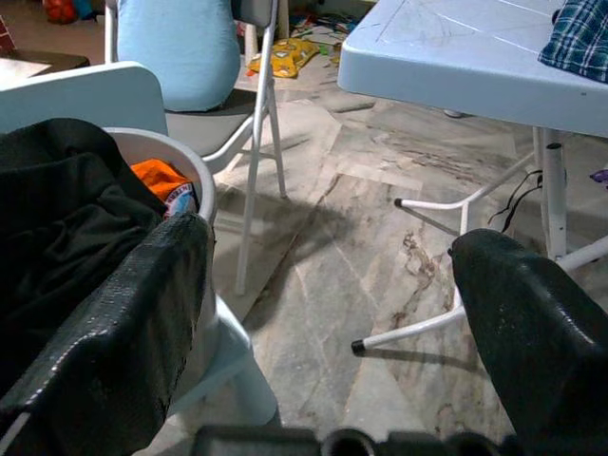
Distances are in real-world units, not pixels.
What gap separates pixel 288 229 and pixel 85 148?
32.52 inches

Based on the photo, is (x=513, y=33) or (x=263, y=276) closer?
(x=513, y=33)

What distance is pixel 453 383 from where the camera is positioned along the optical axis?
0.876m

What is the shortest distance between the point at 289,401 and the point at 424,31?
29.84 inches

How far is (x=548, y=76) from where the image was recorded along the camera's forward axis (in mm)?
322

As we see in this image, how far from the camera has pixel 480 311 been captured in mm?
90

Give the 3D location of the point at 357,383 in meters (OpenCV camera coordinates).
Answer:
(0.121, 0.357, 0.875)

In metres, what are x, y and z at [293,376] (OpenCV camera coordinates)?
(-0.026, 0.345, 0.882)

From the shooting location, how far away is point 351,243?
115.6cm

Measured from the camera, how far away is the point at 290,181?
1345 mm

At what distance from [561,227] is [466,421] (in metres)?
0.452

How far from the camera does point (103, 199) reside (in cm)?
35.2

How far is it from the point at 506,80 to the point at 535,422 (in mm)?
336

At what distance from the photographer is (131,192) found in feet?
1.406

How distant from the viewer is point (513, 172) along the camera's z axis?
0.992 m

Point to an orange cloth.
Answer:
(161, 179)

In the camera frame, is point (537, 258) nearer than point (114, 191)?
Yes

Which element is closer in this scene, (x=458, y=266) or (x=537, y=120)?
(x=458, y=266)
